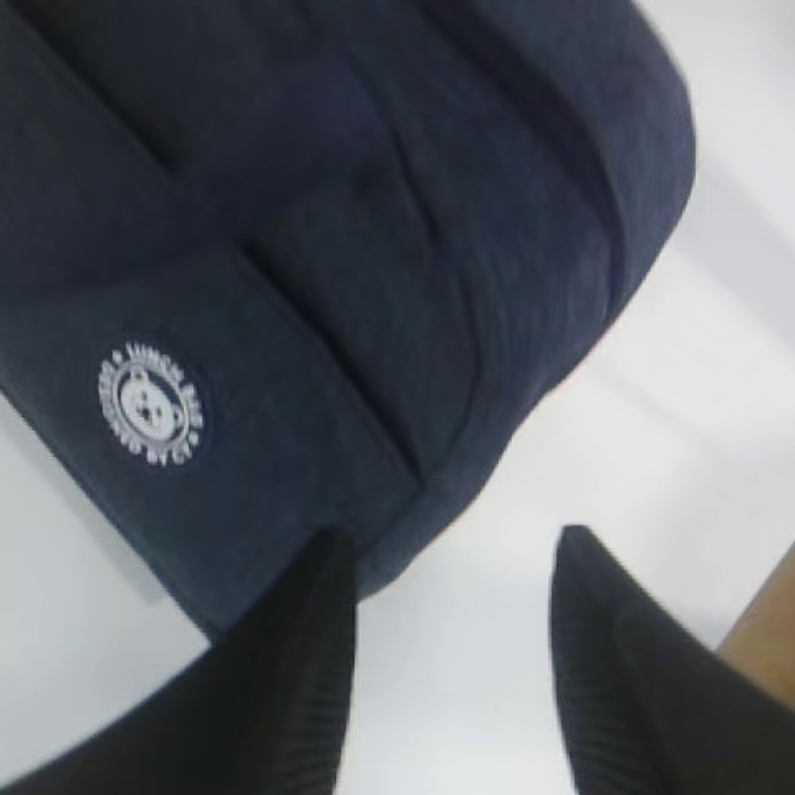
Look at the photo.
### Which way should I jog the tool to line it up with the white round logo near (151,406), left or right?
left

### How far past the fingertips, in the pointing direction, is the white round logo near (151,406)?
10.8 cm

